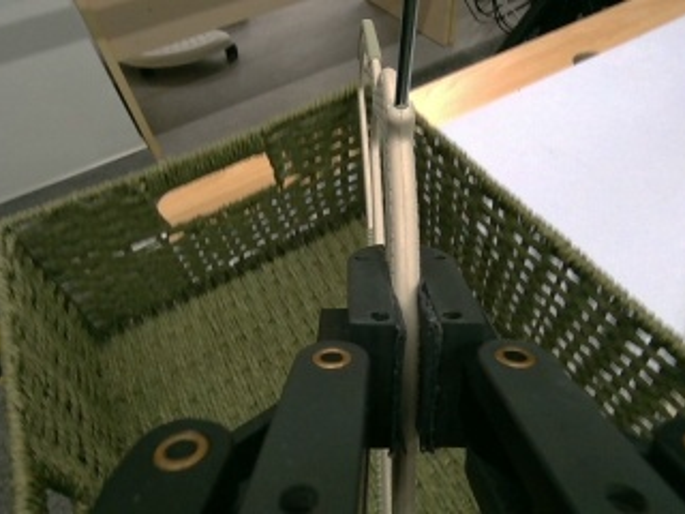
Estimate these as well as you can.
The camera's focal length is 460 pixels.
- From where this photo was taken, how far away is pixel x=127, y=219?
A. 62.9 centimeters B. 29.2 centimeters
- B.
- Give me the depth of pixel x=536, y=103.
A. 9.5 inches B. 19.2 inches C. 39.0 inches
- B.
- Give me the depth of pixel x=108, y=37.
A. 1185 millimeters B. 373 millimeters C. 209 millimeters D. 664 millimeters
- A.
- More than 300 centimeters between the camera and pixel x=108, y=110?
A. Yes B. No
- B.
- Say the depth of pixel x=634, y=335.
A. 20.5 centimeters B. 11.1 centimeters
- A.
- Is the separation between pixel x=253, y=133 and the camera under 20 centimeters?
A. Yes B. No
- B.
